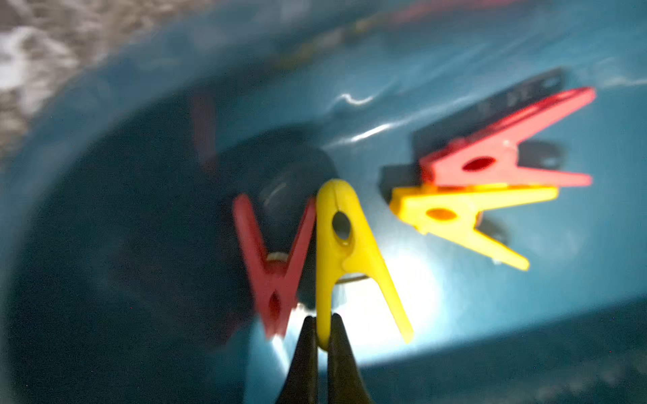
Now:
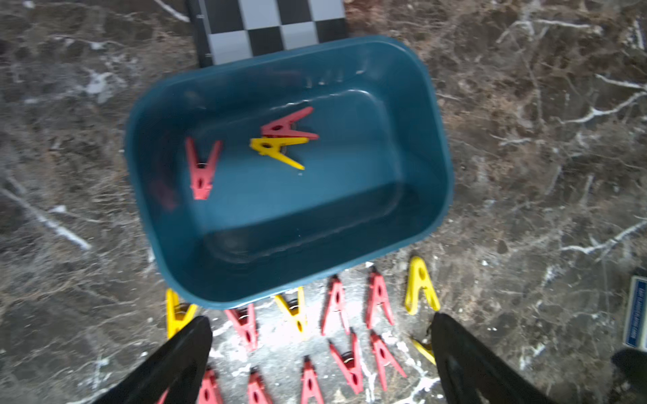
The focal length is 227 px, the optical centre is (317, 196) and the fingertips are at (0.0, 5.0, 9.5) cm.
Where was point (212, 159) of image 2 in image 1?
[299, 247]
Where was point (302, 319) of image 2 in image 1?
out of view
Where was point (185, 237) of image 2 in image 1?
out of view
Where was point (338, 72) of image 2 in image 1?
out of view
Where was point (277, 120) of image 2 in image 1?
[479, 141]
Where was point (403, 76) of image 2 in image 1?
out of view
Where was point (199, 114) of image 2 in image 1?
[273, 140]
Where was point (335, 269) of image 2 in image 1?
out of view
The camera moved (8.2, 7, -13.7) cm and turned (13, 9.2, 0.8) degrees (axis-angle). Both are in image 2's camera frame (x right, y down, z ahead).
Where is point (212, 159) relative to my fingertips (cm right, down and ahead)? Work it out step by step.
Same point in image 1: (299, 247)
Lens distortion: small
Corrected for the turn = (299, 247) rotated by (-13, -9.2, -0.8) degrees = (259, 308)
Parallax in y = 308 − 159 = 149 px
Pixels from centre = 308 − 196 = 112 px
Depth = (focal length × move down − pixels from centre × move ahead) / parallax = (227 × 7 − 112 × (-13.7)) / 149 = (1589 − (-1534.4)) / 149 = 3123.4 / 149 = 21.0 cm
Right of the camera ≈ -9.7 cm
Down from the camera ≈ -3.2 cm
Offset = (right, down, depth) − fingertips = (-9.7, -3.2, 21.0) − (0.0, 5.0, 9.5) = (-9.7, -8.2, 11.5) cm
Between the fingers? no
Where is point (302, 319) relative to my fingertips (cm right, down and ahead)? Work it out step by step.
Same point in image 1: out of view, so can't triangulate
Estimated depth ≈ 23.1 cm
Right of the camera ≈ -1.5 cm
Down from the camera ≈ 11.7 cm
Offset = (right, down, depth) − fingertips = (-1.5, 11.7, 23.1) − (0.0, 5.0, 9.5) = (-1.5, 6.7, 13.6) cm
Between the fingers? no
